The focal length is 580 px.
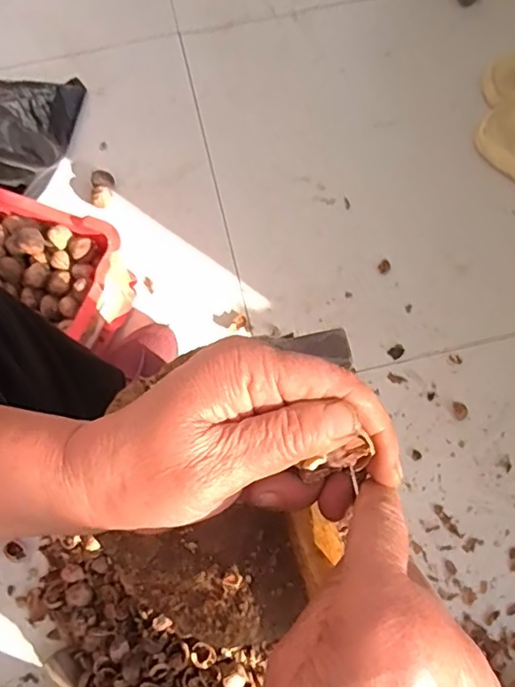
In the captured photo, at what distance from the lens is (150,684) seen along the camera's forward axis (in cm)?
58.7

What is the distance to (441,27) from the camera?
99.4cm

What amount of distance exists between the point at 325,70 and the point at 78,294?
50.7cm

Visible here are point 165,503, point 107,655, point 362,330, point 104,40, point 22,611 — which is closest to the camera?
point 165,503

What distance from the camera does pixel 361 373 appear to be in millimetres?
763

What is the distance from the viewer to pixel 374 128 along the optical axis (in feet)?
2.956

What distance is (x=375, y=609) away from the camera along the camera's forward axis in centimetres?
16.7

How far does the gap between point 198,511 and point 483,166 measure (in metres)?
0.842

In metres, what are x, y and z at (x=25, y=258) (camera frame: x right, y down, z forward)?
(-0.290, -0.102, 0.768)

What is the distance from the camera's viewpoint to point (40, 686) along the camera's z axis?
65.5 cm

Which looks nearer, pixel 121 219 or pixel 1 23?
pixel 121 219

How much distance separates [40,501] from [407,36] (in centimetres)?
99.3

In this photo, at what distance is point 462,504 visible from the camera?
0.696 metres

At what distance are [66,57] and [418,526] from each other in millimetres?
872

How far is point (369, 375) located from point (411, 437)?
10.0cm

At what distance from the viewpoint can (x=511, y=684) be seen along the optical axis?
0.594m

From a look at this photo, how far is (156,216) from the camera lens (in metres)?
0.894

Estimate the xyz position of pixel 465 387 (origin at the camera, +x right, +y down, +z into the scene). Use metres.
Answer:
(0.278, 0.060, 0.755)

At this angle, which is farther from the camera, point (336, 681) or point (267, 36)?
point (267, 36)

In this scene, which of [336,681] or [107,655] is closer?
[336,681]

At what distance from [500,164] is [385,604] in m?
0.853

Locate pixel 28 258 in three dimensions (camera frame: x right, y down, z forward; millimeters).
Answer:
(-285, -102, 765)

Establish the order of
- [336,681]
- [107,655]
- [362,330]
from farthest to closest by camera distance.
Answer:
[362,330], [107,655], [336,681]
